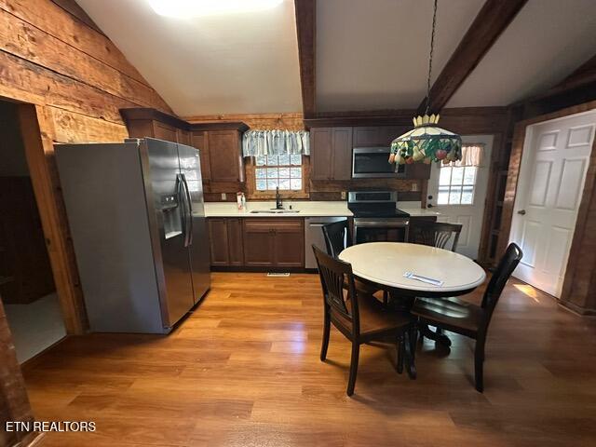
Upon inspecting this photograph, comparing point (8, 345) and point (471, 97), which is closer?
point (8, 345)

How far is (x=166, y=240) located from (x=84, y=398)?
117 cm

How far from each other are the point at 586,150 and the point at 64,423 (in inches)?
190

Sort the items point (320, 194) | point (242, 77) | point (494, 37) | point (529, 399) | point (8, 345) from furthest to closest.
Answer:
point (320, 194), point (242, 77), point (494, 37), point (529, 399), point (8, 345)

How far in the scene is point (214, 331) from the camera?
2.31 meters

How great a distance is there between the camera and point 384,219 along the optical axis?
10.7 feet

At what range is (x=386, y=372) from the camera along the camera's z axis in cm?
182

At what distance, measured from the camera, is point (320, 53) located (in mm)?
2676

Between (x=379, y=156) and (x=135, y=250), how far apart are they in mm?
3096

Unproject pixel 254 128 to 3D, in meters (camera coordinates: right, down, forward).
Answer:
(-0.67, -1.48, 3.84)

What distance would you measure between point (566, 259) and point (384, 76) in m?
2.87

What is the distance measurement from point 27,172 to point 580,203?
5903 millimetres

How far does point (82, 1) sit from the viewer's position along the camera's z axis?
89.5 inches

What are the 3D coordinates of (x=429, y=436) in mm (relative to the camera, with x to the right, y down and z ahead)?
(738, 1191, 1389)

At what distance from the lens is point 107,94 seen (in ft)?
8.58

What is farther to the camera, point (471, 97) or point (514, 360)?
point (471, 97)

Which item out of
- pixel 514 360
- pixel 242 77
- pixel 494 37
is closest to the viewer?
pixel 514 360

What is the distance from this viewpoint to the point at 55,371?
6.13ft

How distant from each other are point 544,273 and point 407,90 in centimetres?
278

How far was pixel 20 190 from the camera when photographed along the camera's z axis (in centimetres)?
273

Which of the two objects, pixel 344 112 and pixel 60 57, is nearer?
pixel 60 57

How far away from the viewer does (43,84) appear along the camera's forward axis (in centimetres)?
196

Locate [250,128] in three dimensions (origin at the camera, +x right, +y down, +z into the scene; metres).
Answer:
(-0.73, -1.46, 3.83)
